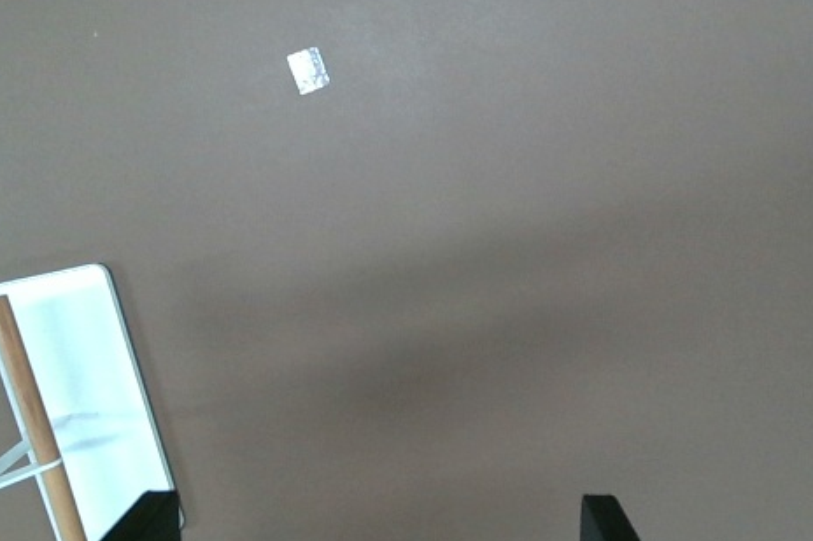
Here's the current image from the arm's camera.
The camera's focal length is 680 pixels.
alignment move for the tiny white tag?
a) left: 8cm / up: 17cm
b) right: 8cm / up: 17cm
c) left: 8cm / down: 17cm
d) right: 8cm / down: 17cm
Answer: a
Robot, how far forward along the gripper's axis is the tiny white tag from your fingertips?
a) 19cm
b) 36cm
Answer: b
